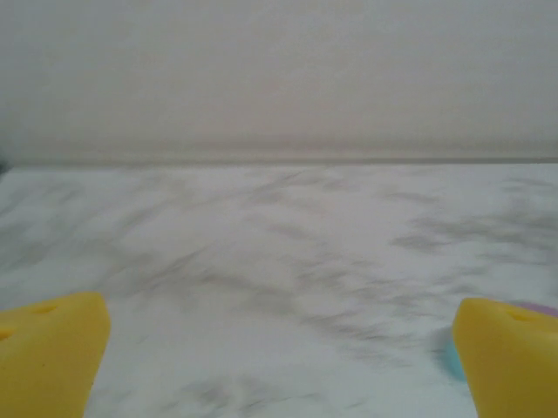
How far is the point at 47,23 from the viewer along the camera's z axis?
1.335 ft

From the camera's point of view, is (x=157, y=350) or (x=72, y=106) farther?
(x=72, y=106)

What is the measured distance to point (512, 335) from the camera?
0.07m

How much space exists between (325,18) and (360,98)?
5.34 inches

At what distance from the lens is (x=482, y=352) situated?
0.08 m

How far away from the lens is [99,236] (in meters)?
0.43

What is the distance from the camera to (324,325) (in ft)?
1.21

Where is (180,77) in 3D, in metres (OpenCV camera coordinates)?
(-0.135, -0.182, 0.471)

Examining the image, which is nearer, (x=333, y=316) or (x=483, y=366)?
(x=483, y=366)

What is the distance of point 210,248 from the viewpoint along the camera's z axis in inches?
16.99

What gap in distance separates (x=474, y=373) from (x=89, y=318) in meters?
0.10

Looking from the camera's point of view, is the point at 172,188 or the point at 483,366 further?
the point at 172,188

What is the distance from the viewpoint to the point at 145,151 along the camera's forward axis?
0.55 m

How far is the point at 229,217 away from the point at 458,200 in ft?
1.16

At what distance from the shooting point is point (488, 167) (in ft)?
1.96

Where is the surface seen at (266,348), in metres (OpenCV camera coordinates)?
(-0.011, 0.144, 0.348)

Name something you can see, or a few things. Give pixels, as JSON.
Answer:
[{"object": "teal case", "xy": [452, 357]}, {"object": "pink case", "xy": [542, 308]}]

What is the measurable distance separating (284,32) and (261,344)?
38.2 centimetres
